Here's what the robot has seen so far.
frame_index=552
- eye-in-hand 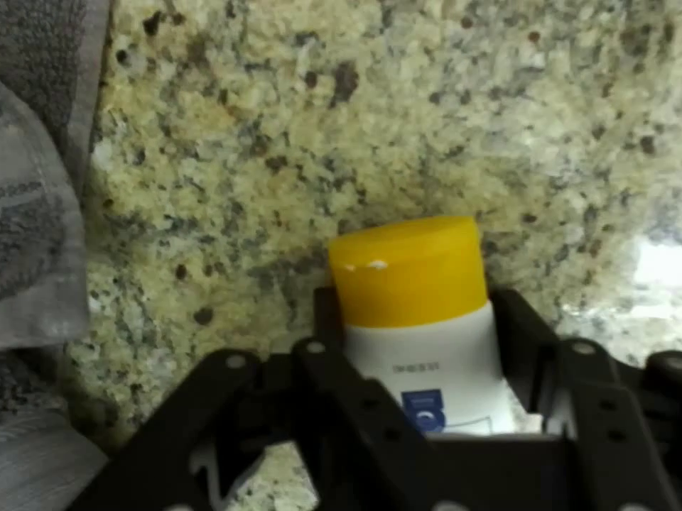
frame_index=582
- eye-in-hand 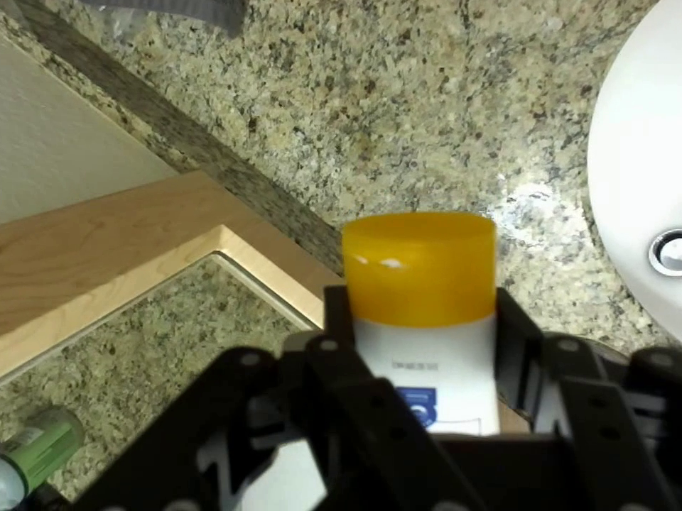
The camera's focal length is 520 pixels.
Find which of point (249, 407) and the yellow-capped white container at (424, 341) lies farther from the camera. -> The yellow-capped white container at (424, 341)
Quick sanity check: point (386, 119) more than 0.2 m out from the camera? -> Yes
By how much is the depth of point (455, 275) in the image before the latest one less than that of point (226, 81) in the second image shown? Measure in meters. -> 0.341 m
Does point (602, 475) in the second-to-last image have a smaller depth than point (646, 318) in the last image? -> Yes
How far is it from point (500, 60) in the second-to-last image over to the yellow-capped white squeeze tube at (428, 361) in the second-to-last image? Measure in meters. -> 0.093 m
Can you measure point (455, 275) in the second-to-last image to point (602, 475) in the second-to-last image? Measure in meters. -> 0.070 m
